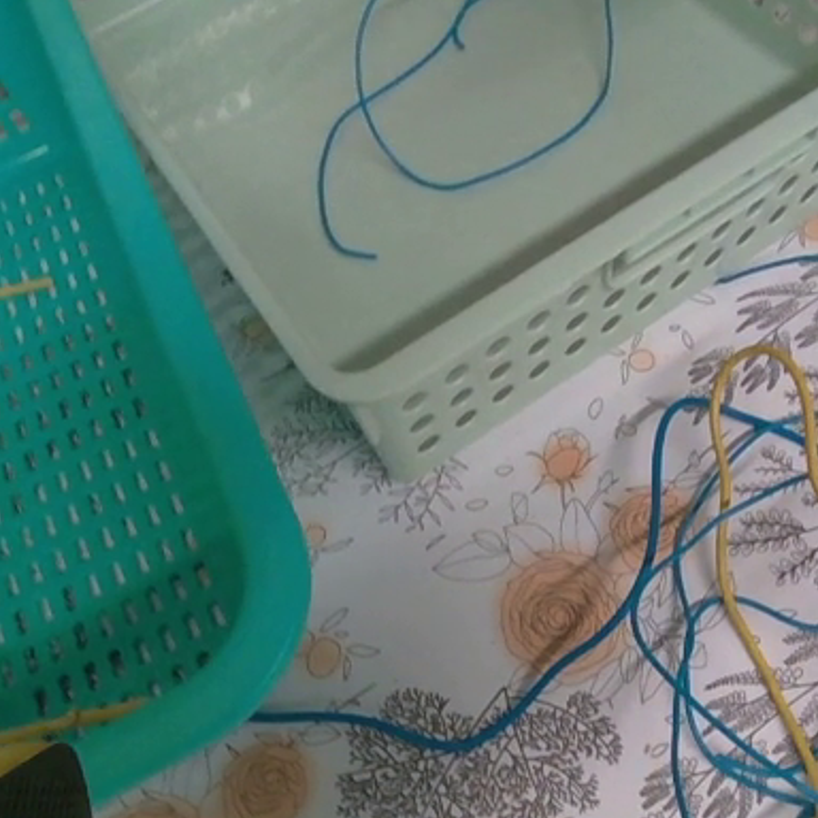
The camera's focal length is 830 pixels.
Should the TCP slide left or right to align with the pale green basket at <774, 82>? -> right
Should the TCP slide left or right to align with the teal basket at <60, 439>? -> left
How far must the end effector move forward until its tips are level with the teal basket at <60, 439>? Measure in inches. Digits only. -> 8.5
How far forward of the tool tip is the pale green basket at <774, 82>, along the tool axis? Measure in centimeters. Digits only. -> 31.3
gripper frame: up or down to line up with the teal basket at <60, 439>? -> down
